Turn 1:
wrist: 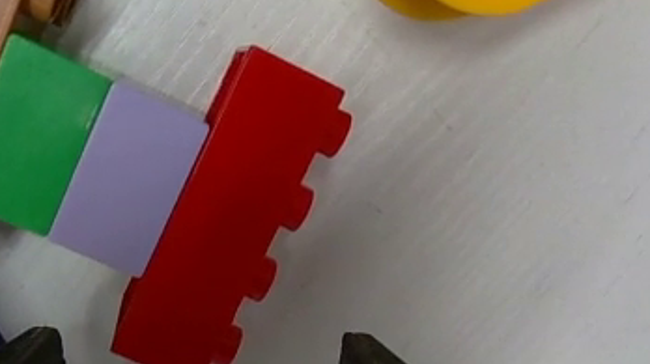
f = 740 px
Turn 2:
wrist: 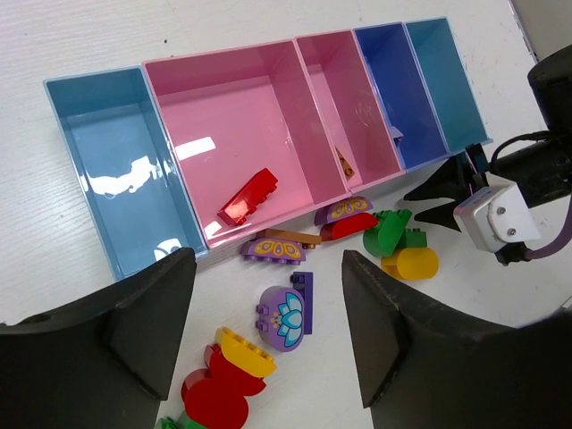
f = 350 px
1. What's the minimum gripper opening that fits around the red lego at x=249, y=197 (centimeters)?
2.4 centimeters
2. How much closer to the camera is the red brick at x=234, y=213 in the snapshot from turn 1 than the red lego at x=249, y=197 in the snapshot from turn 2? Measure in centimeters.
21.4 centimeters
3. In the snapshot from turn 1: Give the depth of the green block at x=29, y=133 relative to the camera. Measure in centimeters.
13.1 centimeters
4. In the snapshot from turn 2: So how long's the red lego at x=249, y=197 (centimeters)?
6.8 centimeters
